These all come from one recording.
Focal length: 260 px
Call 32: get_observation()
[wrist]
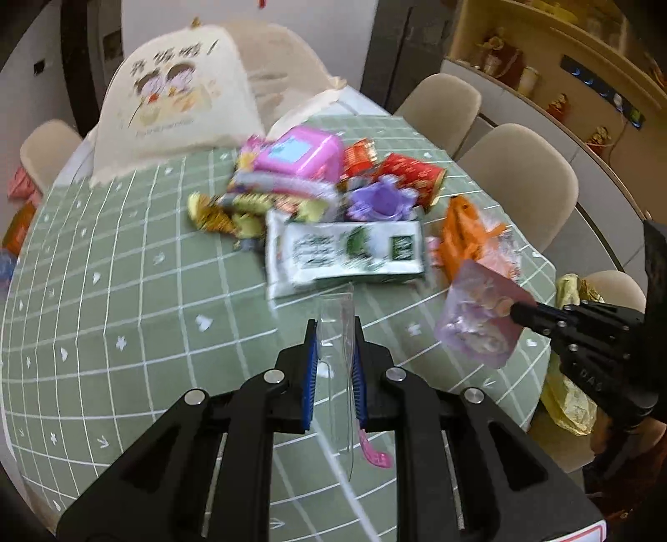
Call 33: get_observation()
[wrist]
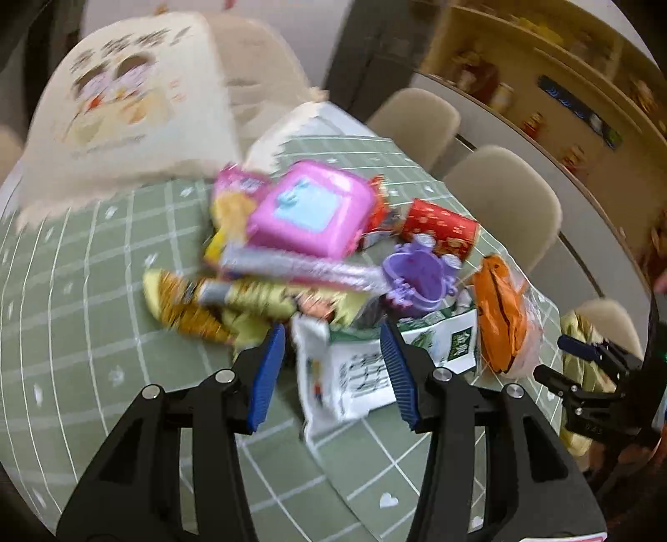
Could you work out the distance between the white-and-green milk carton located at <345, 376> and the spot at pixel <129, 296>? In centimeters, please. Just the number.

18.3

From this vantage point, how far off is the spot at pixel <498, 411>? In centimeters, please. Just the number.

6.0

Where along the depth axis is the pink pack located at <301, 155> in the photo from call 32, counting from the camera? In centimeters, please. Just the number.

25.7

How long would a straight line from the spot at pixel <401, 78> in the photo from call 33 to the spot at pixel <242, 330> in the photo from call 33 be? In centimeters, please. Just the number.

147.8

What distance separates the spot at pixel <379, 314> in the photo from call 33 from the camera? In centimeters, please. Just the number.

21.1

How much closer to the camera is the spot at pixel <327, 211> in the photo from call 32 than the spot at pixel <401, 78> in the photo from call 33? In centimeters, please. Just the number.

81.6

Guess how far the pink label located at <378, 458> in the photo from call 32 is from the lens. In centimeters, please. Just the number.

16.6

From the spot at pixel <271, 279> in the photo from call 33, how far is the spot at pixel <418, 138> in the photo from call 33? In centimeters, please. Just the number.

97.6

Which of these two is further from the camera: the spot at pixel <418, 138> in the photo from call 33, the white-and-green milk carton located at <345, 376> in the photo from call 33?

spot at pixel <418, 138> in the photo from call 33

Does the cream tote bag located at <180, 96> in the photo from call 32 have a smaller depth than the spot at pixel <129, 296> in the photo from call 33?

No

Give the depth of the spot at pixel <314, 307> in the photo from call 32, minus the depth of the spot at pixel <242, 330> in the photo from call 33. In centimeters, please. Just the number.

8.0

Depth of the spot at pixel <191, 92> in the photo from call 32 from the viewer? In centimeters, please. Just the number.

31.4

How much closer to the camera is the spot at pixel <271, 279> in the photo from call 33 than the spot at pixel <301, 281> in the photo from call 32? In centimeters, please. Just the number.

7.8

